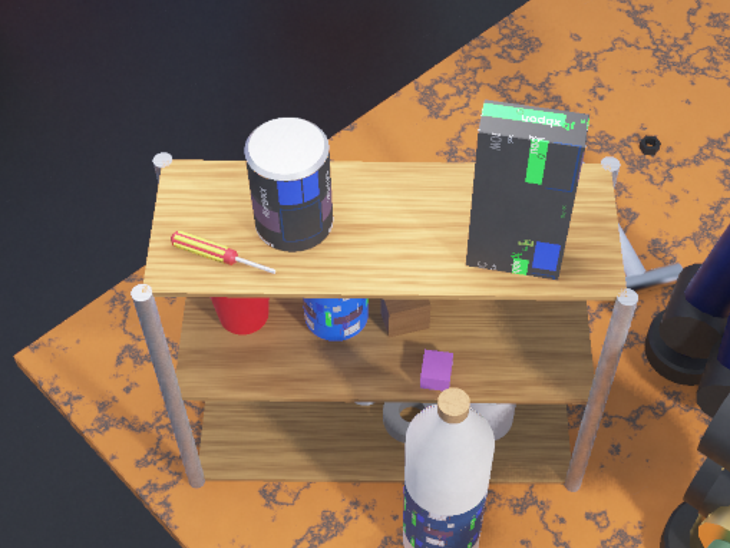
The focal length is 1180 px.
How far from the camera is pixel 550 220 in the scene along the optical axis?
39.95 inches

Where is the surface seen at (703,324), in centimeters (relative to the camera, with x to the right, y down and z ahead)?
(39.3, 5.9, 136.3)

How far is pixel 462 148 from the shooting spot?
1697 millimetres

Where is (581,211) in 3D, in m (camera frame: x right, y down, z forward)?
(0.207, -0.060, 1.129)

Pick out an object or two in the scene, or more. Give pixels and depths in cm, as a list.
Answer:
- screwdriver [211, 250]: 108.9 cm
- block [405, 314]: 124.7 cm
- box [524, 188]: 98.9 cm
- can [290, 184]: 102.2 cm

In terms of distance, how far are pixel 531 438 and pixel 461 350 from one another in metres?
0.213

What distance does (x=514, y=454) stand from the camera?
1401 millimetres

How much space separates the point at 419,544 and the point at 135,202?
173.1 cm

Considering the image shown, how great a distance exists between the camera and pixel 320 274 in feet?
3.575

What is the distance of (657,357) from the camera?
1.451m

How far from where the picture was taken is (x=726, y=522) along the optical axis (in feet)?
3.411

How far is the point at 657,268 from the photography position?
153.7cm

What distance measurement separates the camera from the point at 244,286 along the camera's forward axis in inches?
42.64

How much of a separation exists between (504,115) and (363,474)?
1.895 ft

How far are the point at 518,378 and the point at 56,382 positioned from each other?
0.595m
